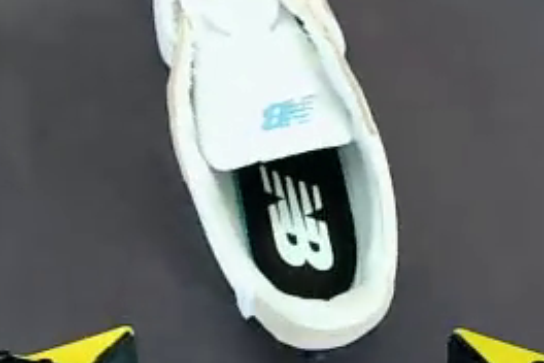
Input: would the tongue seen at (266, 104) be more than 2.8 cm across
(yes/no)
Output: yes
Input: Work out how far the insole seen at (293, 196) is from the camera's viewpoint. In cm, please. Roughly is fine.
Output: 23
